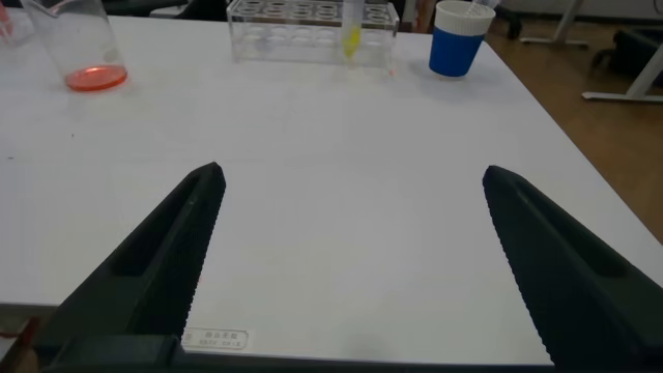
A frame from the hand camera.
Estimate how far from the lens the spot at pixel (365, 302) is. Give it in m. It's roughly 0.235 m from the lens.
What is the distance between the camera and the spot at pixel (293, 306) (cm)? Depth: 23.0 cm.
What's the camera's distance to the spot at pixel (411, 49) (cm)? 57.2 cm from the camera.
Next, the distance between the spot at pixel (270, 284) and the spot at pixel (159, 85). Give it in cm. Just about 34.3 cm.
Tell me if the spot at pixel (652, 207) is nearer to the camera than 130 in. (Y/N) Y.
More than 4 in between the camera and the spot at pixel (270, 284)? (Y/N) Y.
